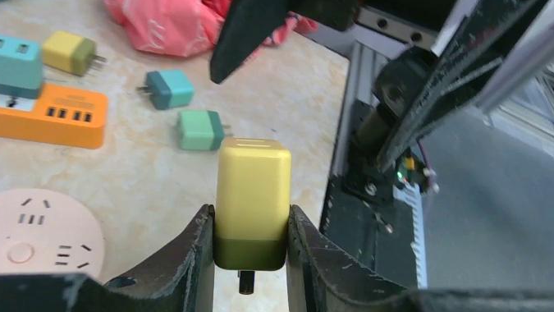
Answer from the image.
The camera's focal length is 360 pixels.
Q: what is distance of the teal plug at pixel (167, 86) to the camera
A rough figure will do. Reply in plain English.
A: The distance from the camera to the teal plug at pixel (167, 86) is 402 mm.
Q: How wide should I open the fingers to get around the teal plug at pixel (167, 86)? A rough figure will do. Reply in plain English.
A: Measured across, the teal plug at pixel (167, 86) comes to 52 mm.
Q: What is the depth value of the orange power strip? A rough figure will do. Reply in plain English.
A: The orange power strip has a depth from the camera of 319 mm.
